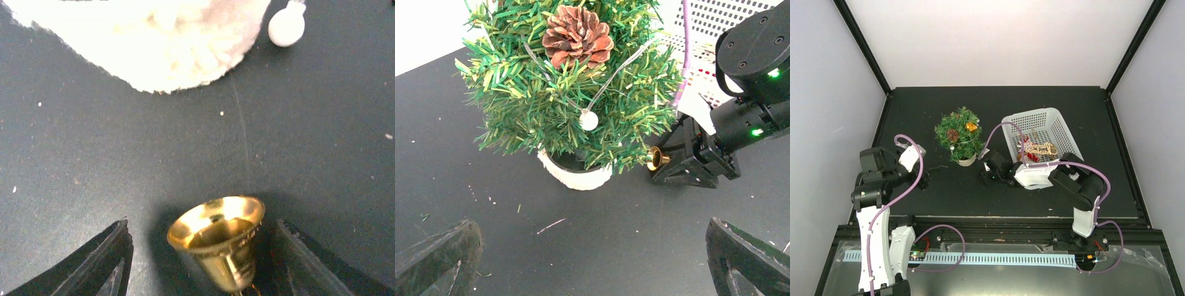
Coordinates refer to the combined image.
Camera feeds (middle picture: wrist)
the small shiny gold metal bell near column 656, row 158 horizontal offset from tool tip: 9.1 centimeters to the right
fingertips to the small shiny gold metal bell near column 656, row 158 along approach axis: 25.2 centimeters
